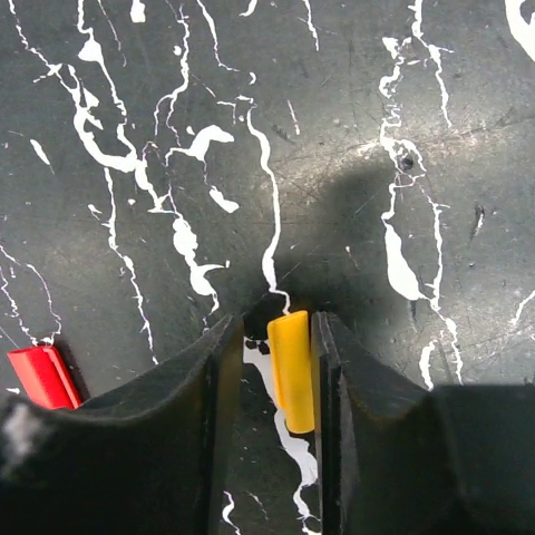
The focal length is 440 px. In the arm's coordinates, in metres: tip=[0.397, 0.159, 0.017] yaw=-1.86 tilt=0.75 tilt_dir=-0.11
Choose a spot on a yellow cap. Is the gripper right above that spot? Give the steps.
Yellow cap: at (289, 331)
Going straight down, the gripper lands at: (276, 320)
Gap right in the picture ~ 0.004 m
Gap up in the picture ~ -0.003 m
Picture right, in the arm's axes = (cos(yaw), sin(yaw)) = (cos(-1.86), sin(-1.86)) = (-0.285, -0.958)
Picture up, in the arm's axes = (-sin(yaw), cos(yaw)) = (0.958, -0.285)
Move = gap right * picture right + gap up * picture up = 0.004 * (-0.285, -0.958) + (-0.003) * (0.958, -0.285) = (-0.004, -0.003) m
Goal = tip + move = (0.397, 0.159) + (-0.004, -0.003) = (0.393, 0.156) m
Distance to move = sqrt((-0.004)**2 + (-0.003)**2) = 0.005 m
Lined up (within 0.02 m)? 0.005 < 0.02, so yes
